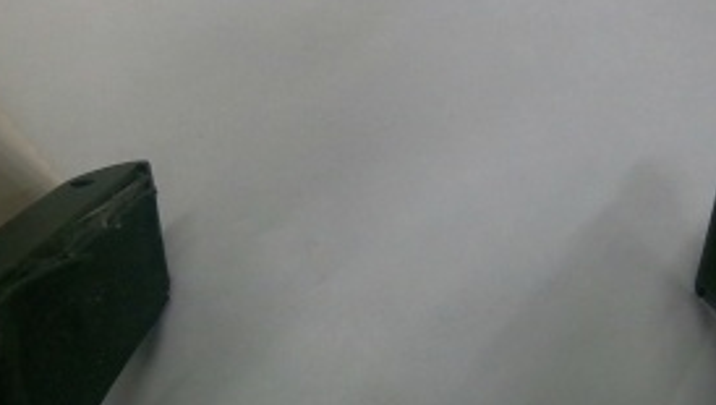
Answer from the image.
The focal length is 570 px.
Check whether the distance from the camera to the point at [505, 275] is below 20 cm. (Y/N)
Y

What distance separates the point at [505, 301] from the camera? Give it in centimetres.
9.7 cm

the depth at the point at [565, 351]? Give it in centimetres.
9.4 cm

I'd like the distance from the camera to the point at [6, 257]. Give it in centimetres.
6.2 cm

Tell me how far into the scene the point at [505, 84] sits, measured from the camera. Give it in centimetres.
11.6 cm

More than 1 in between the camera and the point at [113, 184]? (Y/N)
Y

